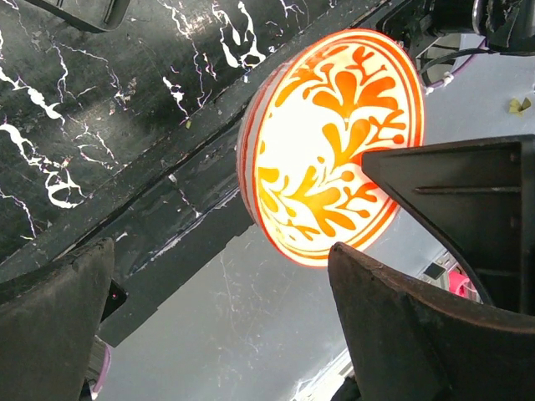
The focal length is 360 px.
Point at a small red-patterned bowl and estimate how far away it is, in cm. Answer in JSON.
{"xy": [336, 109], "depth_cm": 20.9}
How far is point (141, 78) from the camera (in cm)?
31.3
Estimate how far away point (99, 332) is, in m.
0.39
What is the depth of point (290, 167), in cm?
20.9
